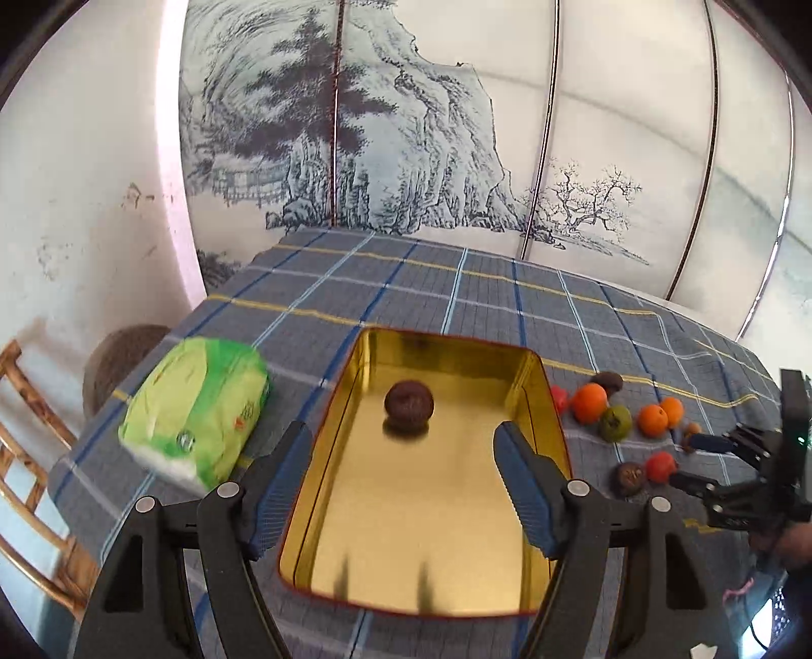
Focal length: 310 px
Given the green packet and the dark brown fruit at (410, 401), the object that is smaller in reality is the dark brown fruit.
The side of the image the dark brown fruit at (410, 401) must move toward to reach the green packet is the left.
